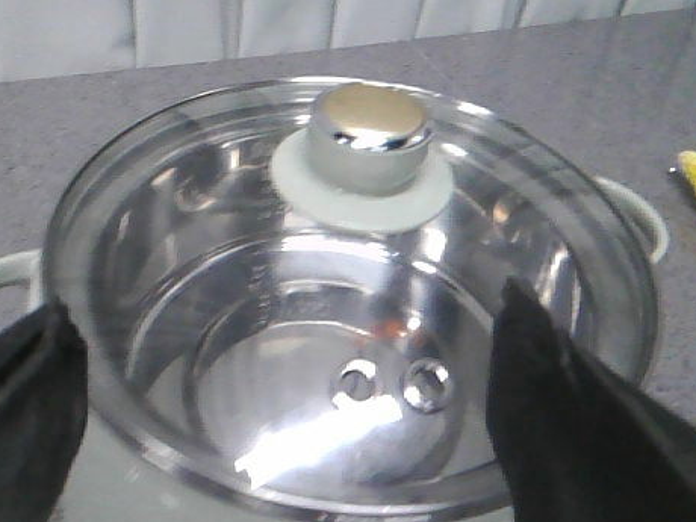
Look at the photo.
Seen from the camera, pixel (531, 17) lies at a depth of 79.6 cm.
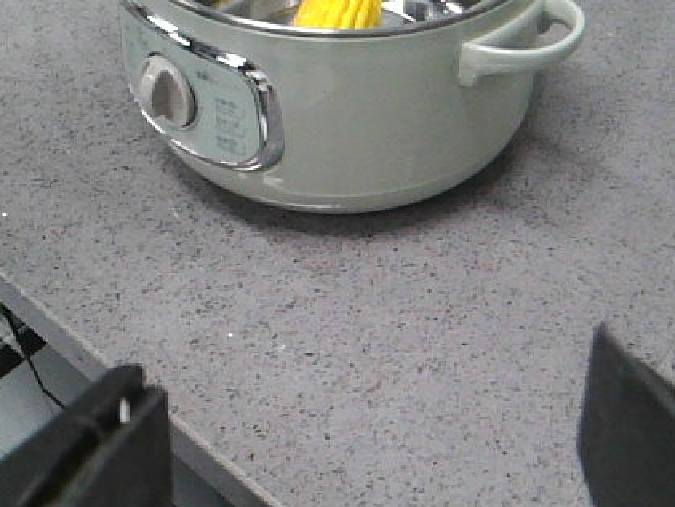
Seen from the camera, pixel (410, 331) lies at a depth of 40.9 cm.
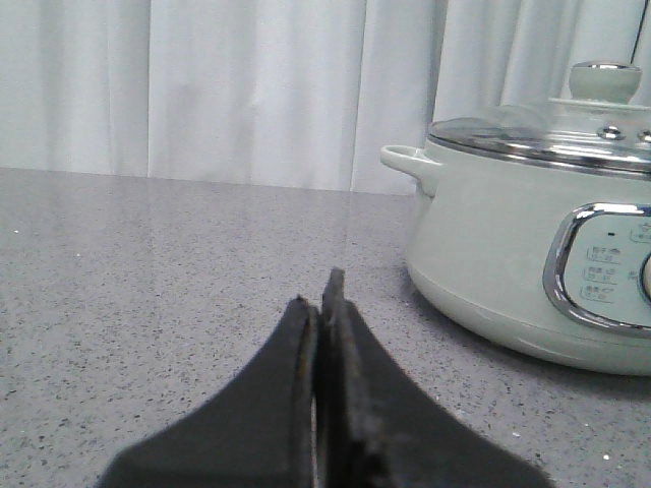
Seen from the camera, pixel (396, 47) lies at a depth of 72.6 cm.
